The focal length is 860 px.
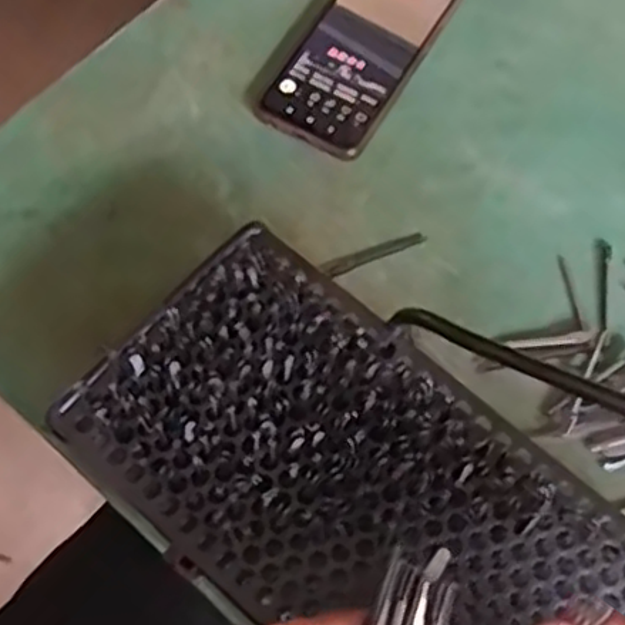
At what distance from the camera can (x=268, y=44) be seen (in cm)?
58.3

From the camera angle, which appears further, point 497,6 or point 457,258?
point 497,6

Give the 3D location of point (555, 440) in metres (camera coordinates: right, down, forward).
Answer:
(0.133, 0.070, 0.461)

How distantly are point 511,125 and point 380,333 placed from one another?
0.675 ft

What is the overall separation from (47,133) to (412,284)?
0.250 meters

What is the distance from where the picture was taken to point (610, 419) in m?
0.458

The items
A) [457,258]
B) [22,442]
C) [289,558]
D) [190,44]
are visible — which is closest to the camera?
[289,558]

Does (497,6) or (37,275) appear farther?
(497,6)

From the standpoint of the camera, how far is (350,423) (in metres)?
0.387

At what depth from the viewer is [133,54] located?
0.572 m

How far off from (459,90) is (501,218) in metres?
0.098

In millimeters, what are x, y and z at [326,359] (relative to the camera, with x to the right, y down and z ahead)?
(7, 22, 409)

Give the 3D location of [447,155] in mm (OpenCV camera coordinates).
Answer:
(85, -99, 540)

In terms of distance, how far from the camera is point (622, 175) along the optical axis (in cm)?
53.3

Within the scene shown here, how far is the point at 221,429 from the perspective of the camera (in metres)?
0.400

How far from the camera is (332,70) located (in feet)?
1.845

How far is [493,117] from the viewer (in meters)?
0.552

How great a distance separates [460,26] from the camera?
57.7 cm

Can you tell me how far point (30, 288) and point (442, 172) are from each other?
26.1 cm

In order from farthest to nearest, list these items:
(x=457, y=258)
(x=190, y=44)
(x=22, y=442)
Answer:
(x=22, y=442) > (x=190, y=44) > (x=457, y=258)

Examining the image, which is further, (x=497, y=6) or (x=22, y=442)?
(x=22, y=442)

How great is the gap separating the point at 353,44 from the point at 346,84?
0.035m

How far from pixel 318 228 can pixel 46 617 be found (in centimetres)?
29.4
